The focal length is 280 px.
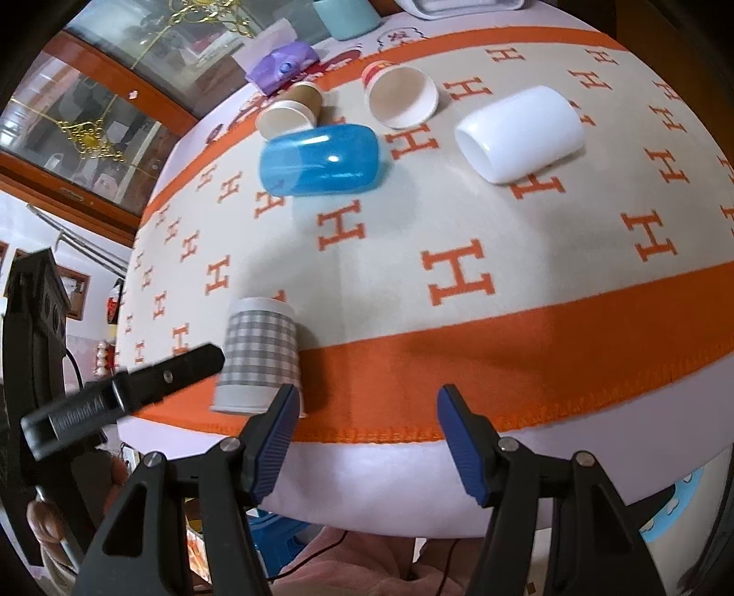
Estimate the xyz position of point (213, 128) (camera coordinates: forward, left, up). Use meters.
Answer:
(0.487, 0.370, 0.448)

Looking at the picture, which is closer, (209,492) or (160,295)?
(209,492)

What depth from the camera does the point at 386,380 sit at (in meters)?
0.196

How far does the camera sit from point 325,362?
21.8cm

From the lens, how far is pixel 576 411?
5.39 inches

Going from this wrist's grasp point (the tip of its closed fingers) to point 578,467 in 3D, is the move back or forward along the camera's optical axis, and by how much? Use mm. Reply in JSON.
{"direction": "back", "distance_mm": 70}

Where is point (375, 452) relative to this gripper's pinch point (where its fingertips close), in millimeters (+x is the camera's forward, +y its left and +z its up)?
(57, -5, -63)

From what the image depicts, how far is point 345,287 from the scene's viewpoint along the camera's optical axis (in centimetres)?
22.6

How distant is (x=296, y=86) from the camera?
0.881 ft

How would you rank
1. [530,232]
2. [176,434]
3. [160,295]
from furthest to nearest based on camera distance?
[160,295], [176,434], [530,232]

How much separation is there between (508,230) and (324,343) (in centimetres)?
16.8

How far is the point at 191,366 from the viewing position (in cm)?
12.5

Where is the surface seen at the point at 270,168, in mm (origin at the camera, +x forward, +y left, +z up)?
(228, 91, 138)

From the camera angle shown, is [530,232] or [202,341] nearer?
[530,232]

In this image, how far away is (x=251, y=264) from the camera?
283 millimetres

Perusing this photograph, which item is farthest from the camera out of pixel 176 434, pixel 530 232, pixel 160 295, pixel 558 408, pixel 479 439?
pixel 160 295

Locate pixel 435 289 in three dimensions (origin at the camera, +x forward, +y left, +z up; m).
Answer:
(0.196, -0.048, 0.018)

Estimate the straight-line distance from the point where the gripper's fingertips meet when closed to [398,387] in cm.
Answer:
6.6

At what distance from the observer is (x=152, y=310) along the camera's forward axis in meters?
0.379

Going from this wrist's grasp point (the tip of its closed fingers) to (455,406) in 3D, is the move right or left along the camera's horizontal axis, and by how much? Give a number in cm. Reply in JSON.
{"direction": "right", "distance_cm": 3.3}

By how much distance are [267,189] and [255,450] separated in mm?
246

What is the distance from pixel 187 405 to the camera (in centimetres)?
28.5

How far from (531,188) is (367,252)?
0.147 m

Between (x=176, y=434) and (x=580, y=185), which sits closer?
(x=580, y=185)

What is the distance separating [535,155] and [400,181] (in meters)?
0.120

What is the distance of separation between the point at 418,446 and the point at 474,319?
0.095m

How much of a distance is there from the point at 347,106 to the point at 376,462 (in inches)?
15.50
